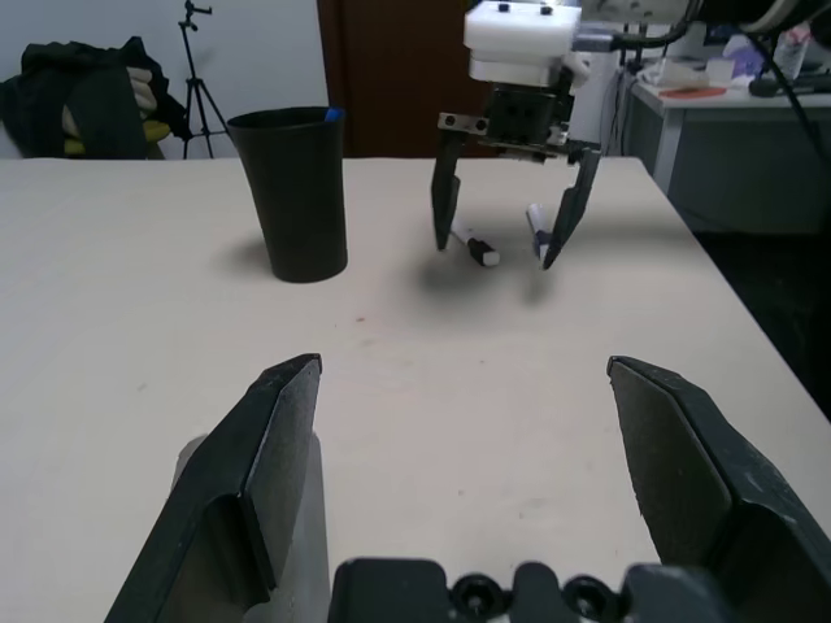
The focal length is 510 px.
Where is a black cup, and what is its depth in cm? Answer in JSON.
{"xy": [290, 148], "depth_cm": 32.5}
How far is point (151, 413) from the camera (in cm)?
26.5
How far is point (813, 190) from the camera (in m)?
1.87
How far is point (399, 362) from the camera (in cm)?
29.4
